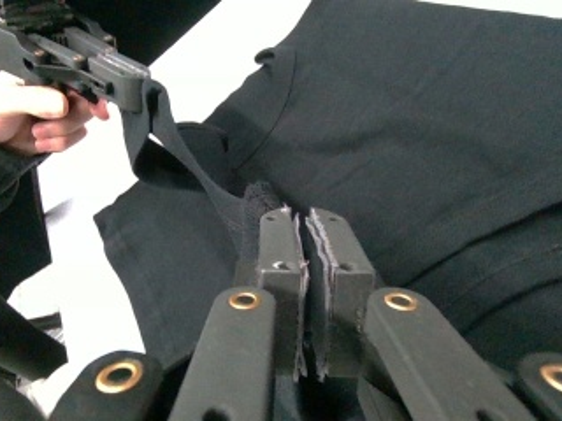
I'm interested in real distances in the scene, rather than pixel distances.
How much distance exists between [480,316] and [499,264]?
0.083 ft

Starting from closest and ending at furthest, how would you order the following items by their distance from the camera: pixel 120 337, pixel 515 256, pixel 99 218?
pixel 515 256, pixel 120 337, pixel 99 218

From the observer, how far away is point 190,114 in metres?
0.385

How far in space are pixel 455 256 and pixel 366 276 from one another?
120 mm

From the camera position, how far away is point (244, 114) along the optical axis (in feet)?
1.088

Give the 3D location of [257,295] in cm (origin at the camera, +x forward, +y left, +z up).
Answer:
(7.1, 0.4, -1.6)

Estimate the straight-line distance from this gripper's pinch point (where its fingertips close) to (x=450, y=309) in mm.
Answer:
94

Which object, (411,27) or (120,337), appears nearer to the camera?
(120,337)

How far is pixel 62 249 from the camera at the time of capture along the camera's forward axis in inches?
14.12

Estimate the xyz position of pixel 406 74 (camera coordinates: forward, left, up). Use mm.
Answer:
(263, -85, 93)

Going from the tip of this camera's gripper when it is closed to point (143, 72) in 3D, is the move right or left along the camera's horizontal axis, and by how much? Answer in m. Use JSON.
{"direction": "left", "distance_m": 0.089}

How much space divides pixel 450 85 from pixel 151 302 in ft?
0.783

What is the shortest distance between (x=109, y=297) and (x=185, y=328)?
0.091 metres

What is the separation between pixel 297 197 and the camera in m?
0.246

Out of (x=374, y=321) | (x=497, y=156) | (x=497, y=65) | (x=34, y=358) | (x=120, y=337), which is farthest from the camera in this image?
(x=34, y=358)

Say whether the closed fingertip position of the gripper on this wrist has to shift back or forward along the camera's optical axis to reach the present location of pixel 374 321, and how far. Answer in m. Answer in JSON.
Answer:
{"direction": "back", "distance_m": 0.046}

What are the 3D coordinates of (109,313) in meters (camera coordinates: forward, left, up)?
(0.274, 0.126, -0.076)

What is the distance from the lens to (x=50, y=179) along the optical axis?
471 millimetres

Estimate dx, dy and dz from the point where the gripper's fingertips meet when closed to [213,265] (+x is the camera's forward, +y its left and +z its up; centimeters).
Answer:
(13.6, 4.7, -3.0)

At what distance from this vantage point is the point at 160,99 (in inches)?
9.08

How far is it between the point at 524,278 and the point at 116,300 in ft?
0.837

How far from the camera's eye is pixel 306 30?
0.366 metres

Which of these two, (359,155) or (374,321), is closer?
(374,321)

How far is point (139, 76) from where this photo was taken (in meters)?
0.229

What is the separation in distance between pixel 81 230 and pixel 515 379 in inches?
14.93

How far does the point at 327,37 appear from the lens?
1.118 feet

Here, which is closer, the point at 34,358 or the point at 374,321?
the point at 374,321
